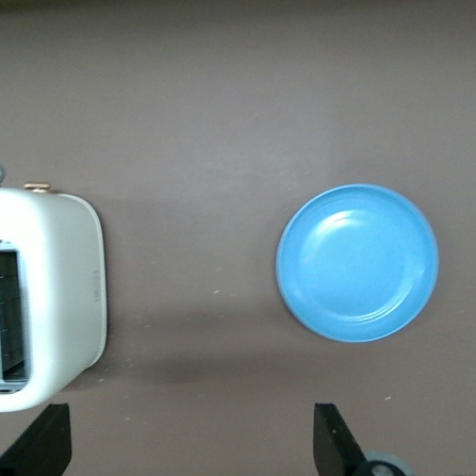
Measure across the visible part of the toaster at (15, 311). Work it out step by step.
Physical size: about 21.4 cm
Endpoints: (8, 187), (22, 407)
Apparent size = sqrt((22 - 8)^2 + (407 - 187)^2) = 220 px
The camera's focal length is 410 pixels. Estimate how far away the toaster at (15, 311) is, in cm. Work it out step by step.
Distance from the camera = focal length * physical size / apparent size = 410 * 21.4 / 220 = 39.9 cm
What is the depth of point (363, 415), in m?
0.551
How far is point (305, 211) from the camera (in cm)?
51.6
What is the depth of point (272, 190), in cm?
53.7
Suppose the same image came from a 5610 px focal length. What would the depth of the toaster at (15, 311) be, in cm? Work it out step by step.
Distance from the camera = focal length * physical size / apparent size = 5610 * 21.4 / 220 = 545.7 cm
